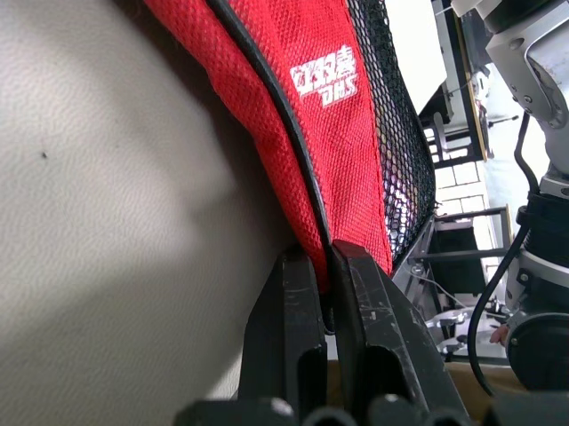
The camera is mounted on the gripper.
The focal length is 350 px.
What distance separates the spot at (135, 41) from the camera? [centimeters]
About 8.1 centimeters.
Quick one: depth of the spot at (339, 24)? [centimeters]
It's roughly 11.2 centimeters from the lens.
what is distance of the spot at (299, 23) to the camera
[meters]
Roughly 0.097 meters from the viewpoint.
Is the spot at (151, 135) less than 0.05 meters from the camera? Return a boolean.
false
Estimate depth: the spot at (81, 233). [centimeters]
Maybe 6.8 centimeters.
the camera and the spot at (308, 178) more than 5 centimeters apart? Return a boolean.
true
